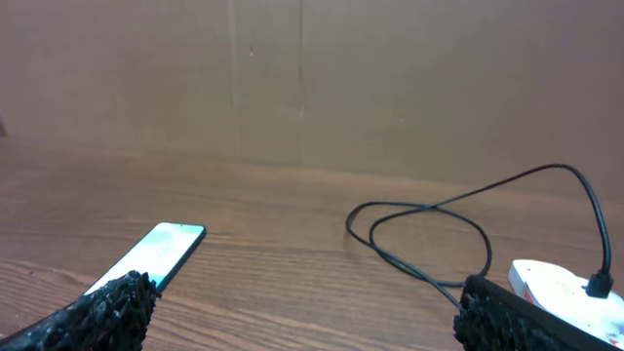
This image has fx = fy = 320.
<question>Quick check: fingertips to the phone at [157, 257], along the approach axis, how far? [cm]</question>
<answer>About 23.2 cm</answer>
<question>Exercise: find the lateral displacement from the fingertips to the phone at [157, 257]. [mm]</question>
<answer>Left 186 mm</answer>
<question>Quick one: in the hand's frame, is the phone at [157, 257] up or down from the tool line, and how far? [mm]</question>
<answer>Down 180 mm</answer>
